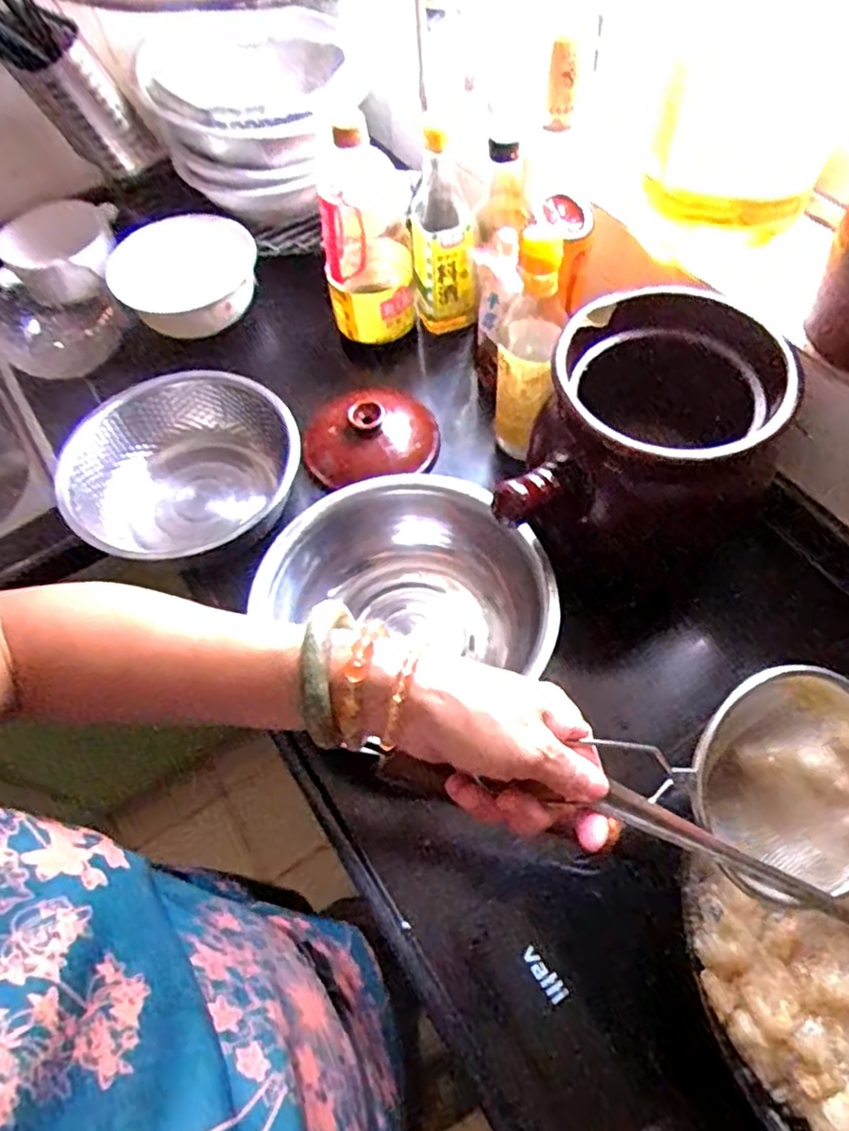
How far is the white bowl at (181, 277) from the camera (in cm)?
83.8
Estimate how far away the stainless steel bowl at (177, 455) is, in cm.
72.8
